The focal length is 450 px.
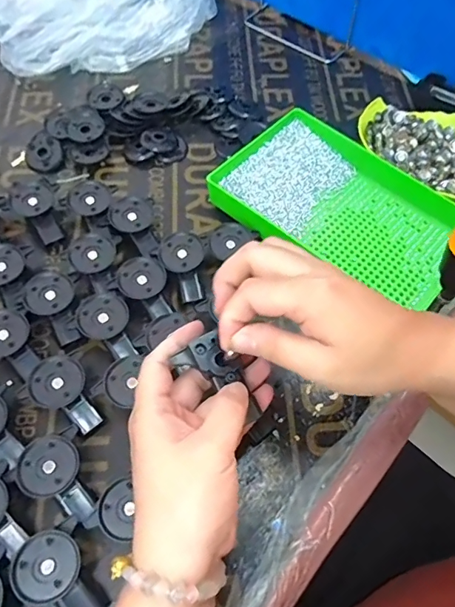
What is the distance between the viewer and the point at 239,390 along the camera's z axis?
0.29 m

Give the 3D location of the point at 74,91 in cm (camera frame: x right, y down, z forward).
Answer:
(-18.8, -26.1, 57.8)

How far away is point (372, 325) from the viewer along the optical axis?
0.25m

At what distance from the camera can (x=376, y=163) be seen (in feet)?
1.54

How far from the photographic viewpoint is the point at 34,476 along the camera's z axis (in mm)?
328

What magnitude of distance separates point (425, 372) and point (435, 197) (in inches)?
10.16

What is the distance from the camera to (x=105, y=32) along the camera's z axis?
1.934ft

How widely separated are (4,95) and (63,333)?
355 mm

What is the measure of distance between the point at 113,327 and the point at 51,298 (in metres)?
0.06

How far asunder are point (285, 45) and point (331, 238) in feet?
1.09

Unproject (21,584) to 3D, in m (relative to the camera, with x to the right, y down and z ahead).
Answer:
(-0.134, 0.184, 0.294)

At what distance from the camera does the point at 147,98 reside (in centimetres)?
54.6

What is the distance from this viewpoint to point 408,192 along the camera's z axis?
462 millimetres

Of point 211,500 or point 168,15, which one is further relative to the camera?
point 168,15

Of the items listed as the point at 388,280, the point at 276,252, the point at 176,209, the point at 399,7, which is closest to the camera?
the point at 276,252

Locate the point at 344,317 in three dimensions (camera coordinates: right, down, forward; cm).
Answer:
(6.5, 0.8, 24.5)

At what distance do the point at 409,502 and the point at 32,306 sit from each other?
441 millimetres

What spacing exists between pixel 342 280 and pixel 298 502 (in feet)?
0.61

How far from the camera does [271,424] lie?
37.0cm

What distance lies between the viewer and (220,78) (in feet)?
1.94

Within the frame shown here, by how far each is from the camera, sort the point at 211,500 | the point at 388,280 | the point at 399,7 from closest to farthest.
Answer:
the point at 211,500
the point at 388,280
the point at 399,7

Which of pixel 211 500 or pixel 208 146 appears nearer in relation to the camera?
pixel 211 500

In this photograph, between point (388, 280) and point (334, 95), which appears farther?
point (334, 95)
